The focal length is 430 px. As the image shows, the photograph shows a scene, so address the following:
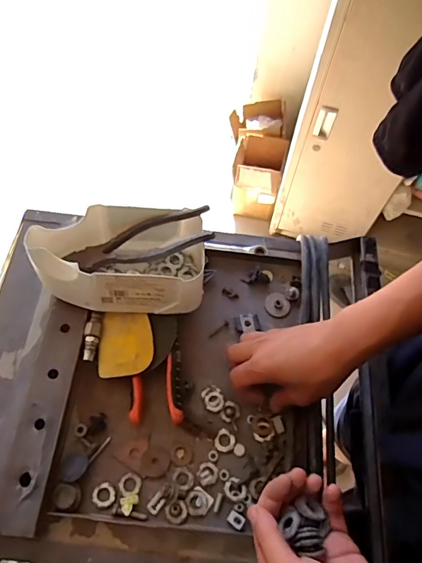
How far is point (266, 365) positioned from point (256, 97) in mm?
1460

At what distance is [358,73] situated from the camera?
3.179ft

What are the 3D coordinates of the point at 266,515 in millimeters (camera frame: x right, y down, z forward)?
(43, 182, 338)

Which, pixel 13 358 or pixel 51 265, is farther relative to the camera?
pixel 13 358

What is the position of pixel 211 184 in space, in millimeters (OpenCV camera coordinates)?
(0, -425, 1893)

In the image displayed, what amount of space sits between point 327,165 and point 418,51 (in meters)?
0.514

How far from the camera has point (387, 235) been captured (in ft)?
4.813

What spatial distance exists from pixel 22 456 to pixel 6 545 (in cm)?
8.0

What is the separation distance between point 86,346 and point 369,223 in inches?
46.03

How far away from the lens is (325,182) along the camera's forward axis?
1.311 m

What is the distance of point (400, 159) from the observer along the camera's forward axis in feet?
2.852

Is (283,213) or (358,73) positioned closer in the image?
(358,73)

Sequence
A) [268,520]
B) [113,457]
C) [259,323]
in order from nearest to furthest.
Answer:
[268,520] → [113,457] → [259,323]

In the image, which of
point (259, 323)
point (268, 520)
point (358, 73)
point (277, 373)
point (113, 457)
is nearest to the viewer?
point (268, 520)

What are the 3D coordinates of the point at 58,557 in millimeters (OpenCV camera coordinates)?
(-146, 264, 418)

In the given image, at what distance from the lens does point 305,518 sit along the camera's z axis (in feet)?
1.154

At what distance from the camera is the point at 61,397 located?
44.0cm

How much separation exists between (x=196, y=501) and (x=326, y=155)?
3.369 feet

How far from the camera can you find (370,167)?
1219 millimetres

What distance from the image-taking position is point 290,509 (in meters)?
0.360

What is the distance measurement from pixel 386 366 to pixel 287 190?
39.52 inches

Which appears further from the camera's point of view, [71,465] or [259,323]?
[259,323]

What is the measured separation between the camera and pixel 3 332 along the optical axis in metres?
0.509
